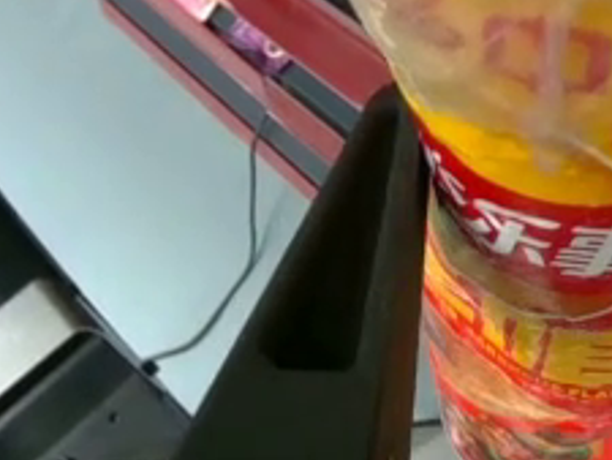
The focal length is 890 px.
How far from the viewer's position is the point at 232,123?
1521 mm

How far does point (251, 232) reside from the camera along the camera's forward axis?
1.474m

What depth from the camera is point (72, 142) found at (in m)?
1.722

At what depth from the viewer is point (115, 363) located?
0.547 m

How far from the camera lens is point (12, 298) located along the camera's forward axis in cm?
57.2

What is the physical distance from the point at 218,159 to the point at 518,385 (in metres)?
1.445

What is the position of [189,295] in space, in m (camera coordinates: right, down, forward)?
(-0.173, 0.099, 1.493)

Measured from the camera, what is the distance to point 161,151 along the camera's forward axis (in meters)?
1.615

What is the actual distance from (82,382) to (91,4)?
55.75 inches

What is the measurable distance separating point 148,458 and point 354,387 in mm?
459

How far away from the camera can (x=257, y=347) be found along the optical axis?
0.284 feet

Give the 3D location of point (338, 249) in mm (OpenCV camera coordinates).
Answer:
(4, 2, 97)

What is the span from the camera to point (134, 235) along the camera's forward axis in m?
1.583

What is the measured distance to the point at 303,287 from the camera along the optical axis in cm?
9.3

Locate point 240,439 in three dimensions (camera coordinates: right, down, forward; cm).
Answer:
(-0.5, 1.7, 7.9)
